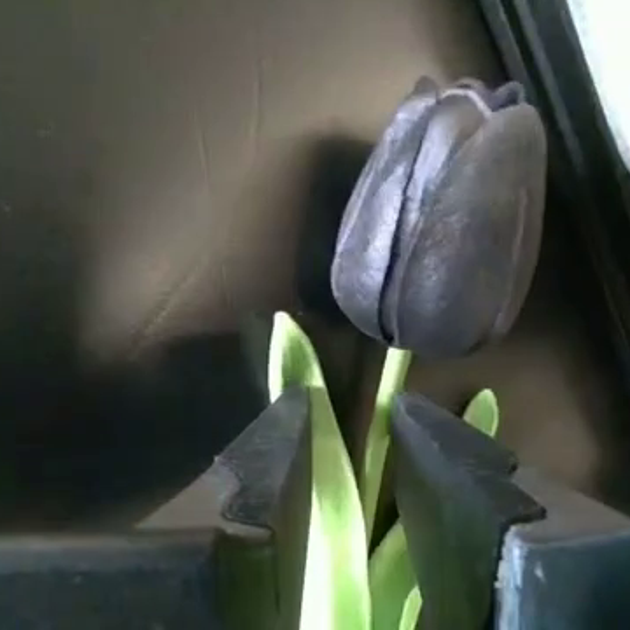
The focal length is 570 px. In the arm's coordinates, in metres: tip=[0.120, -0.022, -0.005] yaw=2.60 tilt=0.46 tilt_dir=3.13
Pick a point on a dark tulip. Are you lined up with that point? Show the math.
Dark tulip: at (440, 210)
Going straight down, the gripper lands at: (346, 402)
Gap right in the picture ~ 0.003 m
Gap up in the picture ~ 0.037 m
Picture right, in the arm's axes = (cos(yaw), sin(yaw)) = (cos(2.60), sin(2.60)) = (-0.857, 0.516)
Picture up, in the arm's axes = (-sin(yaw), cos(yaw)) = (-0.516, -0.857)
Move = gap right * picture right + gap up * picture up = 0.003 * (-0.857, 0.516) + 0.037 * (-0.516, -0.857) = (-0.022, -0.030) m
Target = tip + move = (0.120, -0.022) + (-0.022, -0.030) = (0.098, -0.052) m
Distance to move = sqrt((-0.022)**2 + (-0.030)**2) = 0.037 m
Lined up (within 0.02 m)? 0.037 >= 0.02, so no
